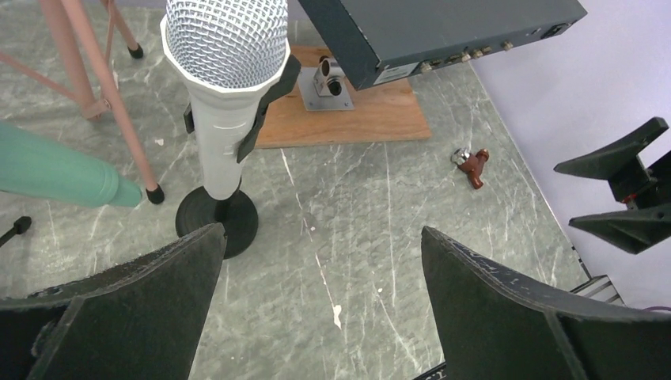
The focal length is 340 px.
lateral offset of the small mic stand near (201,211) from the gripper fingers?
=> 0.174 m to the left
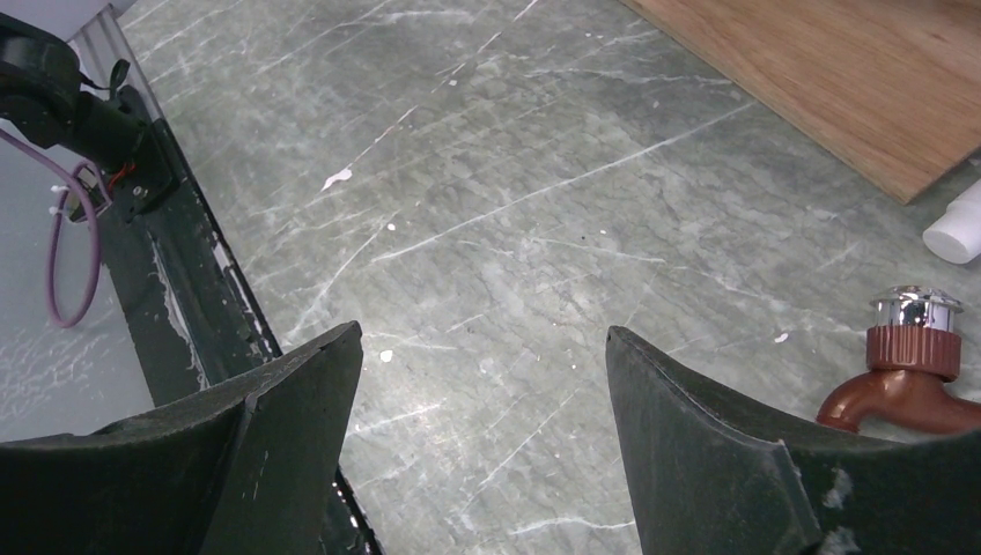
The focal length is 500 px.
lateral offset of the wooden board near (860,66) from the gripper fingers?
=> 0.237 m to the right
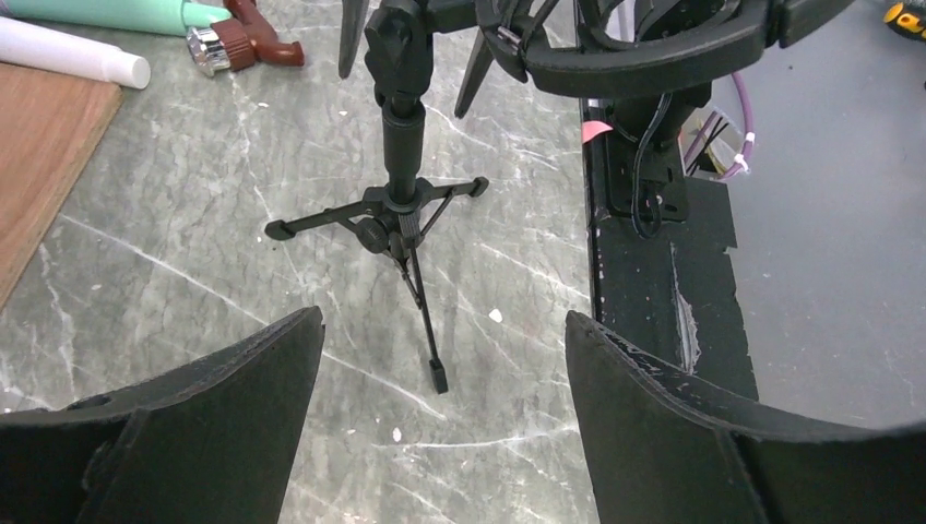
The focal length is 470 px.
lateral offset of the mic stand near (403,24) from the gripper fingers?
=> 0.015 m to the left
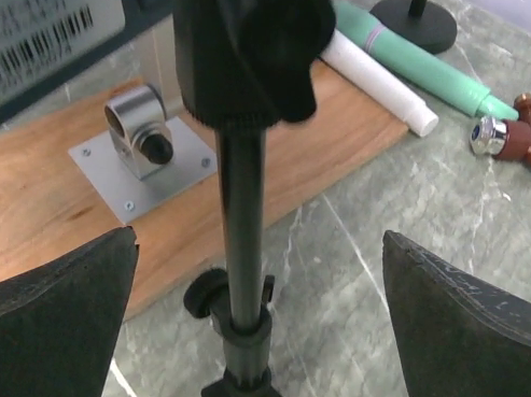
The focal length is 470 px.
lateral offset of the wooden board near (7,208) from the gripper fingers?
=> 0.211 m to the left
